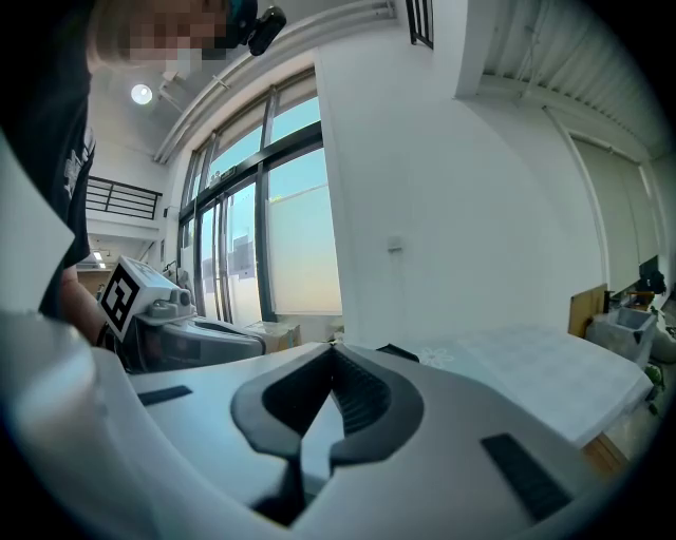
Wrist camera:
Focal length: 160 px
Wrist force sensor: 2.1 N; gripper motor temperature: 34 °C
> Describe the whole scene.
A grey gripper with black, ridged jaws fills the foreground of a bright room with white walls and tall, dark-framed windows. A person in a dark shirt stands at the left beside a second device carrying a black and white square marker. On the right is a surface covered with a white cloth, with a grey bin and some clutter beyond it.
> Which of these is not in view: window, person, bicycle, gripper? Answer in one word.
Bicycle
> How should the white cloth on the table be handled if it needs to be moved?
Pinch it gently by an edge and lift slowly so it doesn't snag or drag.
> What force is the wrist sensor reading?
2.1 N
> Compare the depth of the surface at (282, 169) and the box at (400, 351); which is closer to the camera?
The box at (400, 351)
